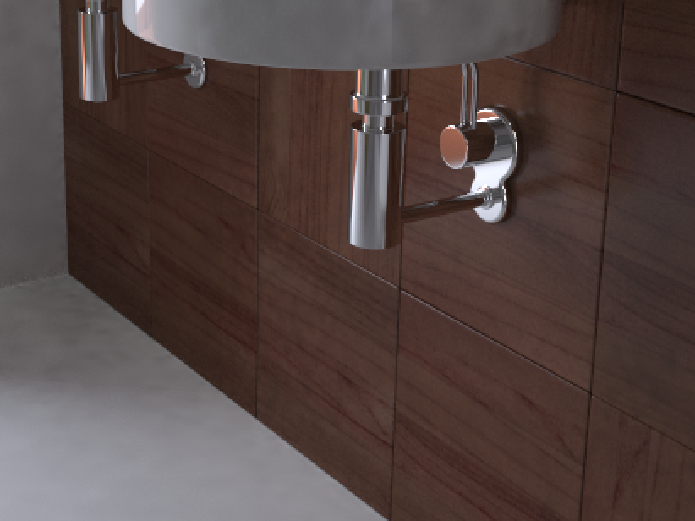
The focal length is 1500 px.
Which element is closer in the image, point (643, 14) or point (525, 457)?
point (643, 14)

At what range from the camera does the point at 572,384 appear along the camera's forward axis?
1587mm

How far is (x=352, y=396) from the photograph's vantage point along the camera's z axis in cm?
194

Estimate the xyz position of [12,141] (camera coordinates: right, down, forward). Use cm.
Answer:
(-56, -20, 248)

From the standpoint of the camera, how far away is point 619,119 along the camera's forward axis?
4.76 feet

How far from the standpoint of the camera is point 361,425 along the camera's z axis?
1.93 metres

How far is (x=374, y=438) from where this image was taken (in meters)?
1.91

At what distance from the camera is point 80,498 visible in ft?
6.37

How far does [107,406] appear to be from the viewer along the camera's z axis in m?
2.18

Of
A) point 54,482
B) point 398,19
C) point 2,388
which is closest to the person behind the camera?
point 398,19

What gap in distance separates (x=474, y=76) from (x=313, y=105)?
375 mm

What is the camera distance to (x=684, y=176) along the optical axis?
1.40 meters

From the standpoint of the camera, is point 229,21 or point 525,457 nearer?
point 229,21

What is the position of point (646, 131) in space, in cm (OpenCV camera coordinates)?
(28, -12, 143)

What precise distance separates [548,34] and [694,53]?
0.13 meters

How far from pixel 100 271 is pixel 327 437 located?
67 centimetres

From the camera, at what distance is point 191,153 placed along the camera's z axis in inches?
85.1

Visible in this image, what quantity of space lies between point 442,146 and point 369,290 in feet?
1.05

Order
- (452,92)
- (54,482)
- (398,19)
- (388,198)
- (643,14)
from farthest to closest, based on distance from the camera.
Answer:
(54,482) → (452,92) → (388,198) → (643,14) → (398,19)

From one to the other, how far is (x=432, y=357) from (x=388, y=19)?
2.08ft

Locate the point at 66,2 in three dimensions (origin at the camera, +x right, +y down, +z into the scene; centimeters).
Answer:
(-46, -43, 243)

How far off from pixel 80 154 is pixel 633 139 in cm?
127

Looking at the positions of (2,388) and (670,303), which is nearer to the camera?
(670,303)
